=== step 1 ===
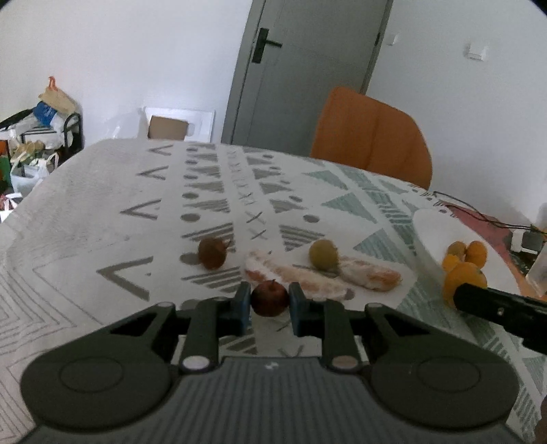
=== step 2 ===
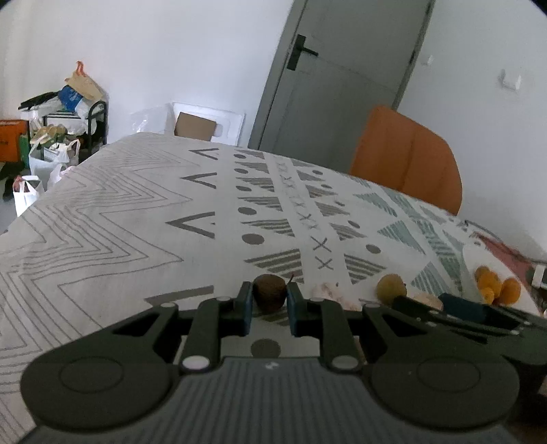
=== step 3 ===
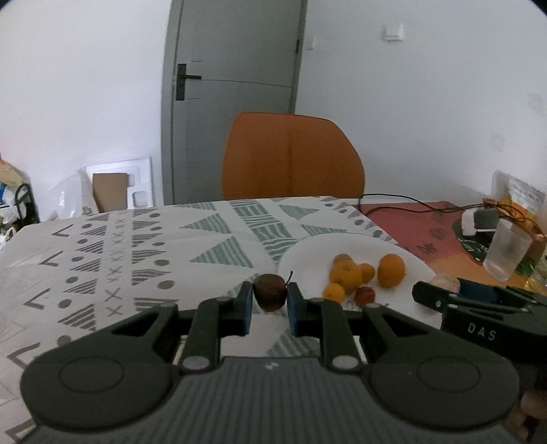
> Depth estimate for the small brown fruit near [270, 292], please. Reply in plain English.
136 mm, roughly.
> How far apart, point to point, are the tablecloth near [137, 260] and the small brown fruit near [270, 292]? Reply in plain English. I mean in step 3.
roughly 227 mm
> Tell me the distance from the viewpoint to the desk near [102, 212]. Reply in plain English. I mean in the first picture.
I'd estimate 207 mm.
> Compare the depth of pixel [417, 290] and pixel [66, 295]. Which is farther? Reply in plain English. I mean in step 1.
Probably pixel [417, 290].
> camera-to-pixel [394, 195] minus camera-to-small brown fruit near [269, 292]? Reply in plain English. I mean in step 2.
It's 288 mm farther away.
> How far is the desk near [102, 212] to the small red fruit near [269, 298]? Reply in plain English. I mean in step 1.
Looks like 188 mm.
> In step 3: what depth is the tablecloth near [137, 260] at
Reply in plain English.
The tablecloth near [137, 260] sits about 287 mm away.
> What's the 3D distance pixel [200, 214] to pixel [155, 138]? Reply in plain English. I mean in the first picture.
Around 1422 mm.
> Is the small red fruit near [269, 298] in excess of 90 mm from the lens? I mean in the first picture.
yep
